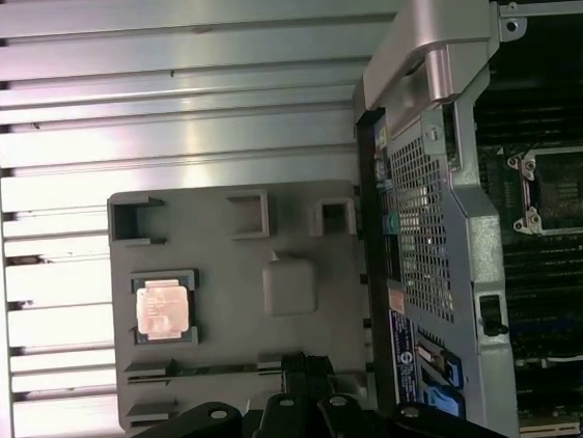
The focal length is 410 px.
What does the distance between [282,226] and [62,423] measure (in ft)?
0.86

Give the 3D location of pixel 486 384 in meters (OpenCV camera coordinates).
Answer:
(0.095, 0.081, 0.201)

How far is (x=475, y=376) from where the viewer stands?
0.21 m

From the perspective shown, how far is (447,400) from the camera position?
0.764ft

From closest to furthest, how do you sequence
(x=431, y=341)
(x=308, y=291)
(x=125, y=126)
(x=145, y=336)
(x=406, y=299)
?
(x=308, y=291) < (x=431, y=341) < (x=406, y=299) < (x=145, y=336) < (x=125, y=126)

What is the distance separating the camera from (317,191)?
0.37 m

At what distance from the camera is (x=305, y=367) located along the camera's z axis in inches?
5.76

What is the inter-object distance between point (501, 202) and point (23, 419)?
1.511 feet

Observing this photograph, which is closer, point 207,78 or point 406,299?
point 406,299

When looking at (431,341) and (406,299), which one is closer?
(431,341)

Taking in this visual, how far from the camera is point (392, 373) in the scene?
1.158 feet

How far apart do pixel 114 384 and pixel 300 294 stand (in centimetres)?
23.6

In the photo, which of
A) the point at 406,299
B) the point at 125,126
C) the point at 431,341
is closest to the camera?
the point at 431,341

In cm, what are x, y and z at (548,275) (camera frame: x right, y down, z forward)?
(22.3, 4.9, 35.9)

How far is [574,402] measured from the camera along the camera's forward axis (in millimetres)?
355

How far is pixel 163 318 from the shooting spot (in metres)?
0.34

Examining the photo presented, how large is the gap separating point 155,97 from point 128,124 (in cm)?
3.4

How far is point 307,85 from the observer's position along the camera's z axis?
14.71 inches

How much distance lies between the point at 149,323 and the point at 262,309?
9.6 cm

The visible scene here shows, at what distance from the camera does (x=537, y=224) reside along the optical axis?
35.7cm

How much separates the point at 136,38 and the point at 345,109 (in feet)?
0.66

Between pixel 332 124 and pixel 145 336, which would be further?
pixel 332 124

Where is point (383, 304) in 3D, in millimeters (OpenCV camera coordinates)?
(78, 73, 354)
